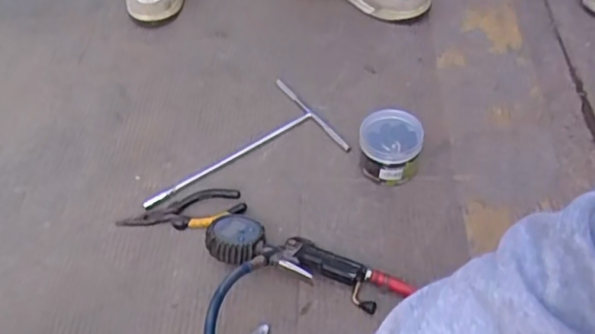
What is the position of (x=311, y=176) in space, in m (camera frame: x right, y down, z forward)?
(0.020, 0.013, 0.795)

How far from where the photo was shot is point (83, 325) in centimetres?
67.3

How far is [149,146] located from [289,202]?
0.232 metres

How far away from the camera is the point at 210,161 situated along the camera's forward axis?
841 millimetres

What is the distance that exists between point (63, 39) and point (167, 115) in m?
0.296

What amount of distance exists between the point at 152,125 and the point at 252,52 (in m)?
0.209

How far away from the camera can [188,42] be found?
0.974 metres

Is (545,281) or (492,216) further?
(492,216)

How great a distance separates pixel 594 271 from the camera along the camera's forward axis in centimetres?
27.4

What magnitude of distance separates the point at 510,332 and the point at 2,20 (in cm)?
106.8

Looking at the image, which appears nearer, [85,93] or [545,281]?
[545,281]

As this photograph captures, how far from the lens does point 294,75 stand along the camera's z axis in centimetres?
91.9

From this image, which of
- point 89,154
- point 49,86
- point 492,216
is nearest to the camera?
point 492,216

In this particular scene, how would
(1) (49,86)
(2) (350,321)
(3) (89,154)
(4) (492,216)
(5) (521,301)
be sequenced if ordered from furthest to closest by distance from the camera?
(1) (49,86)
(3) (89,154)
(4) (492,216)
(2) (350,321)
(5) (521,301)

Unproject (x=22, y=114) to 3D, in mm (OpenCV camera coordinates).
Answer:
(-436, -83, 895)

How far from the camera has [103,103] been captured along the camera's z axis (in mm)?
901

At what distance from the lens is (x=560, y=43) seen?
3.156ft

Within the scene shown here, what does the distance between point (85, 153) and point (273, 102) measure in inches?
11.55

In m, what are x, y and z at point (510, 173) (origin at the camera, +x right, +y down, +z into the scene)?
(0.302, 0.009, 0.800)

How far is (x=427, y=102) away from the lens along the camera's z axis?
908mm

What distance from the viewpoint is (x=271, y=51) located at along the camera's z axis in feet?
3.090

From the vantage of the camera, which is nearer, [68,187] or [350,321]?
[350,321]

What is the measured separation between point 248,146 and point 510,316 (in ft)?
1.964
